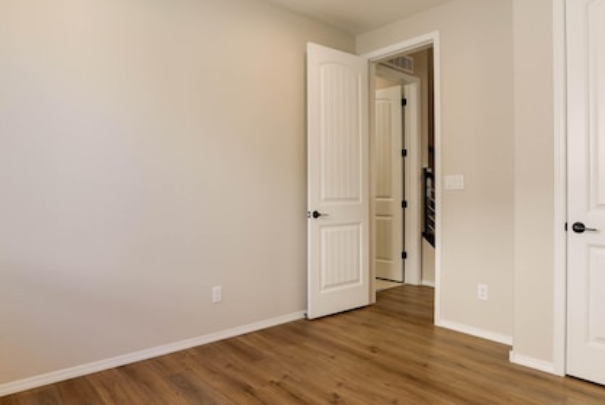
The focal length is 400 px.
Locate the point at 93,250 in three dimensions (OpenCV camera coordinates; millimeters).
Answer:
(-1321, 303, 2545)

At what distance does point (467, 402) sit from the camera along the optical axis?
218 centimetres

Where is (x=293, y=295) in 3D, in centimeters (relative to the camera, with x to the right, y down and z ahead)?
(-8, 83, 361)

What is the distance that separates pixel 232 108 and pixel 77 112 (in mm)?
1109

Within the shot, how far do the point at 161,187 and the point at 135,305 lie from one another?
816 millimetres

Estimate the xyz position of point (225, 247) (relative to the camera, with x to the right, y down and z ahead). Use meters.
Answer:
(-0.60, 0.35, 3.16)

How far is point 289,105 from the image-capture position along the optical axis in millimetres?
3564

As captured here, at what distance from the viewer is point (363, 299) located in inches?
157

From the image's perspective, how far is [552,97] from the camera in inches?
100

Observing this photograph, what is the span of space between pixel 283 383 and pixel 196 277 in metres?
1.04

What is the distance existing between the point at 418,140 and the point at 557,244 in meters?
2.64

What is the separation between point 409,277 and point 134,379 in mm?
3499

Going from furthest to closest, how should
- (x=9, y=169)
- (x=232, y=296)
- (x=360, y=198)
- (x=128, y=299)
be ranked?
(x=360, y=198), (x=232, y=296), (x=128, y=299), (x=9, y=169)

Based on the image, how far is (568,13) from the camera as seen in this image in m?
2.47

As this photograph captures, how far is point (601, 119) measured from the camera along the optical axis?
2363mm

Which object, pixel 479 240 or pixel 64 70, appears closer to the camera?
pixel 64 70

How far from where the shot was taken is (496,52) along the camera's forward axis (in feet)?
10.1

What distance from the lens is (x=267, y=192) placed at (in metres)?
3.42

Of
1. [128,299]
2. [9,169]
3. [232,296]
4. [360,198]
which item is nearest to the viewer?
[9,169]

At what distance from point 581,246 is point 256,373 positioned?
2149mm

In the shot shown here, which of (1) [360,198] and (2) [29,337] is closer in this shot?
(2) [29,337]

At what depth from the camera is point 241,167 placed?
324 centimetres

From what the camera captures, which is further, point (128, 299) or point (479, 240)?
point (479, 240)
